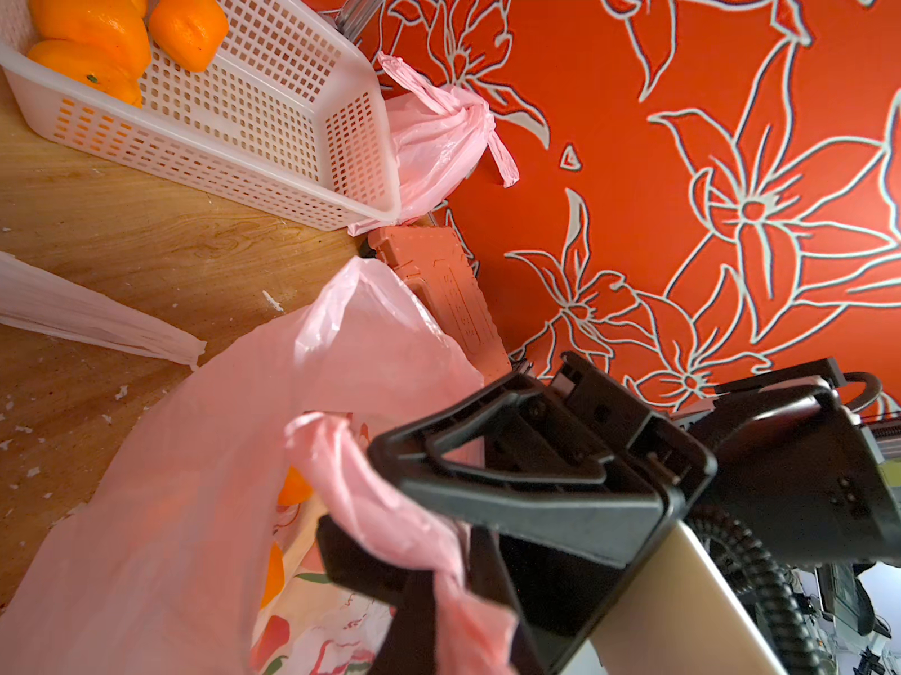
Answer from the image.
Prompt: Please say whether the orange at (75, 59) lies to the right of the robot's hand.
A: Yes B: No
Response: B

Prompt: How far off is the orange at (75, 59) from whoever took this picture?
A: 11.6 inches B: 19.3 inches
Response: A

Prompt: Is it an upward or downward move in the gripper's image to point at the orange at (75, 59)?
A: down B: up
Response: B

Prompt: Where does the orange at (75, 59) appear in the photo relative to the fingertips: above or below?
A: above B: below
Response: A

